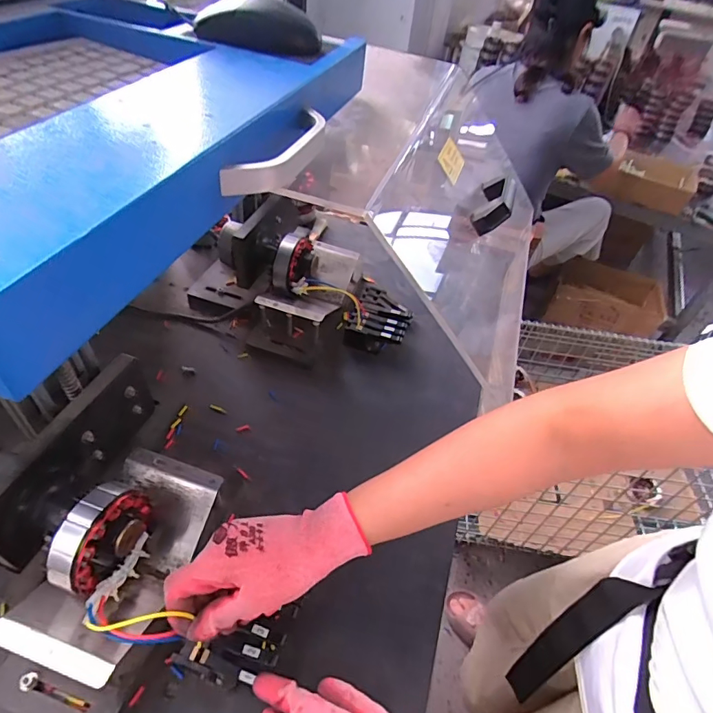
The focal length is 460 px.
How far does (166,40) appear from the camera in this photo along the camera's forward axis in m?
0.426

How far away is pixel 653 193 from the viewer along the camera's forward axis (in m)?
1.479

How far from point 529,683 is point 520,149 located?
1.199 metres

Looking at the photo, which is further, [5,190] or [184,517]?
[184,517]

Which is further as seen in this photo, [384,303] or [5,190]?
[384,303]

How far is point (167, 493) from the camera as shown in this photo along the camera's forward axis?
447mm

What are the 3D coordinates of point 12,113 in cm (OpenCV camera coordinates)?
(-23.4, -16.5, 31.3)

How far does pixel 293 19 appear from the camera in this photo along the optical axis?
422mm

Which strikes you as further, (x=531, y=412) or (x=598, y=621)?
(x=598, y=621)

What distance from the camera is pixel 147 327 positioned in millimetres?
664

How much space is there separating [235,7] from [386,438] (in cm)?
47.0

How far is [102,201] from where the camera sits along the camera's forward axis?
0.720 ft

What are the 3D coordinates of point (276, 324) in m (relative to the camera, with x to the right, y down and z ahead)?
(-0.117, -0.047, 0.672)

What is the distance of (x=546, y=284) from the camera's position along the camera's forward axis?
6.090ft

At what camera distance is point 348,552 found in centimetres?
34.1

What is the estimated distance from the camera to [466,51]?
6.150ft

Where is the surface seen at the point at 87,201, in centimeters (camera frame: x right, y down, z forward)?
(-12.6, -7.2, 21.6)

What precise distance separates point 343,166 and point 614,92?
122.6 centimetres

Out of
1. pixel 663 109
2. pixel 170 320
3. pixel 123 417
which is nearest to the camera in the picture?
pixel 123 417

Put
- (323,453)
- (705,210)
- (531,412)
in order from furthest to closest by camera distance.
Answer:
(705,210) > (323,453) > (531,412)

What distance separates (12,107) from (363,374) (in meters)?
0.462

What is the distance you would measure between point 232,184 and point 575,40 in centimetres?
128.7

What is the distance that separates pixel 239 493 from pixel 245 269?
32.3 cm
